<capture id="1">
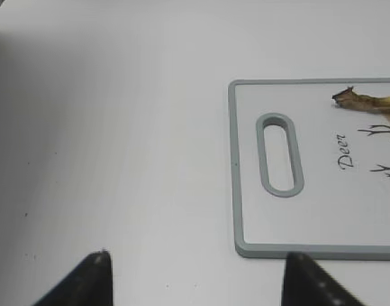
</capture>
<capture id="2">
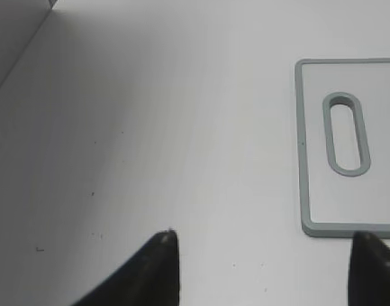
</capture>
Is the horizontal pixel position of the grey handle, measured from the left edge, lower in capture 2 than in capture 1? no
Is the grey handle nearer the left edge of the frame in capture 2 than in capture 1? no
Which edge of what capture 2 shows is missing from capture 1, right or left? left
